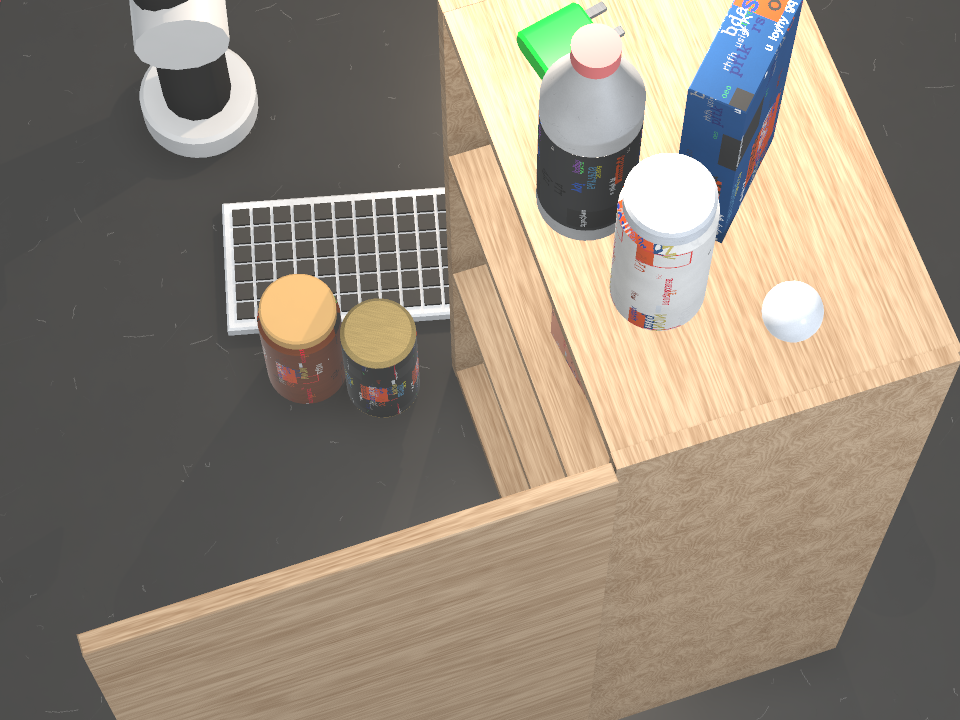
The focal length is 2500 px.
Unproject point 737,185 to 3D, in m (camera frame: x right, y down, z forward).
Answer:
(0.161, -0.109, 1.563)

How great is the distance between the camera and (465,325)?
2170 millimetres

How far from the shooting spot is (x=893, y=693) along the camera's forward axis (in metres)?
2.150

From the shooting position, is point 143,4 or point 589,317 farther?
point 143,4

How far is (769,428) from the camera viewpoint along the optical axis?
5.181 feet

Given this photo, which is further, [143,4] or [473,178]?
[143,4]

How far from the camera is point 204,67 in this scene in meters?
2.254

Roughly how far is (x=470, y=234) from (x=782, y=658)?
46.3 cm

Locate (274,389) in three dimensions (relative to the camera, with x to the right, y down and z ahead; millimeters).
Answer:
(-186, 27, 2264)

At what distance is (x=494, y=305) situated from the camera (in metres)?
2.055

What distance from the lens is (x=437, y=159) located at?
235.6 cm

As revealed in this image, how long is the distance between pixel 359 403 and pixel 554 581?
0.576m

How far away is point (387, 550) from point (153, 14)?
77.7 cm

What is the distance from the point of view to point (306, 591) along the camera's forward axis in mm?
1541

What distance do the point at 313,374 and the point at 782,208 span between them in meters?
0.673

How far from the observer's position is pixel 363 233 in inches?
90.82

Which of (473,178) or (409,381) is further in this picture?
(409,381)
